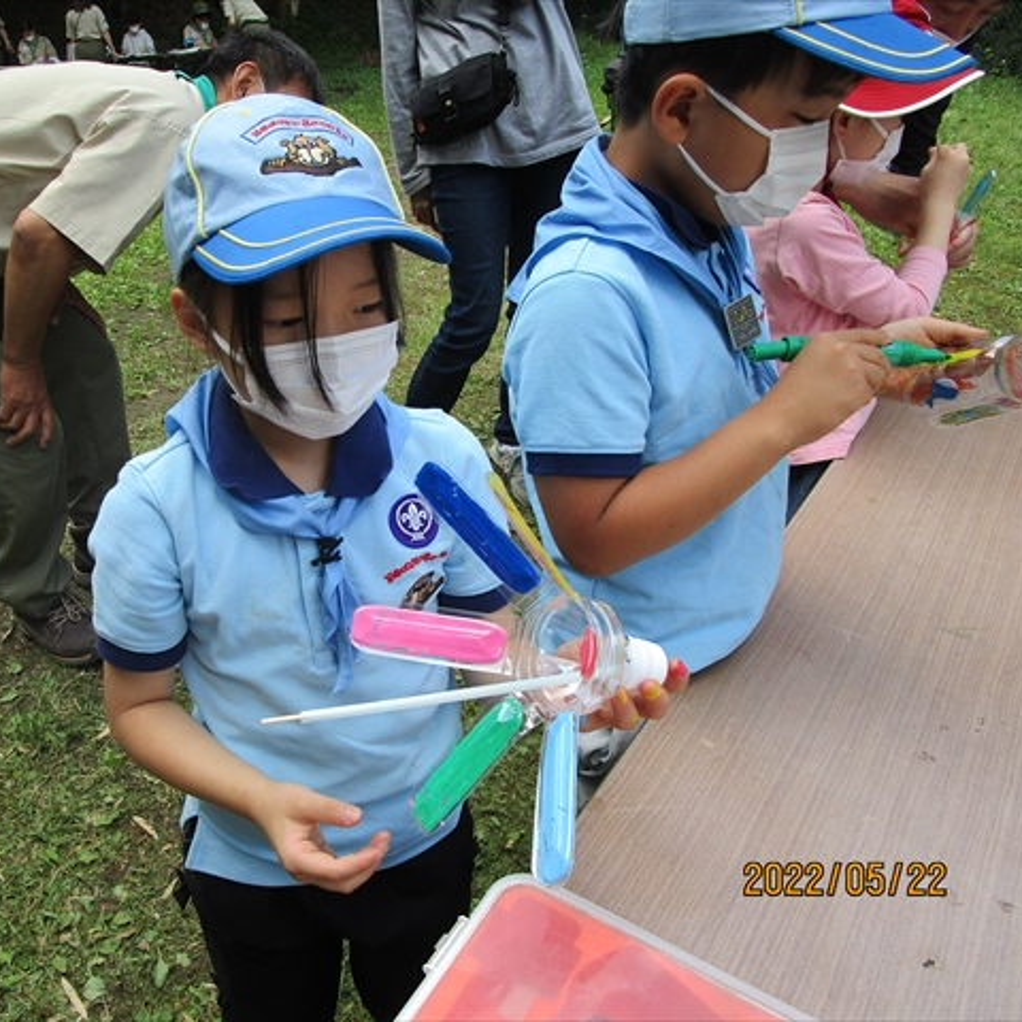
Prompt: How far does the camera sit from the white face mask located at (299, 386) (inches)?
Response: 33.8 in.

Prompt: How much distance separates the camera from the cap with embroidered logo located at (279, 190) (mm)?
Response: 800 mm.

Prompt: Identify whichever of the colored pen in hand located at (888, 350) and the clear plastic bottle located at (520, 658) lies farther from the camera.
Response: The colored pen in hand.

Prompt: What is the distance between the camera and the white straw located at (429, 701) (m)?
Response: 0.665 m.

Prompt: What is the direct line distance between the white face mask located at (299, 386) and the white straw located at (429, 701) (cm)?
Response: 28.9 cm.

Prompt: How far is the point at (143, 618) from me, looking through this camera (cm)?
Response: 85.9 cm.

